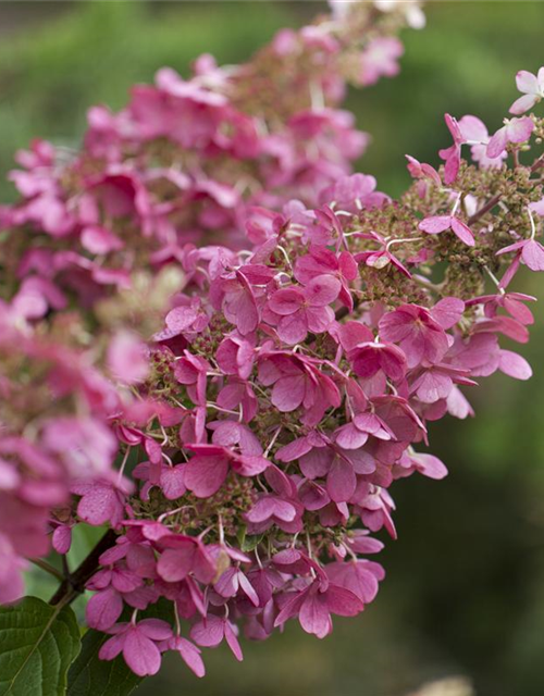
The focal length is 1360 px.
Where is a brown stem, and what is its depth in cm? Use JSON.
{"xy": [83, 572], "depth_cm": 46.1}
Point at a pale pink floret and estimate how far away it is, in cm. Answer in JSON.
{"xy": [137, 645], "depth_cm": 42.9}
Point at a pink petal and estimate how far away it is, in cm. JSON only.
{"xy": [141, 654], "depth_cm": 42.7}
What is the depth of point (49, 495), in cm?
32.5
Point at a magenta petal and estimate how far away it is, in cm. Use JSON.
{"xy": [316, 614], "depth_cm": 44.0}
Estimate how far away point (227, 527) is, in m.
0.42
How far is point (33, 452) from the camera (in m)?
0.33
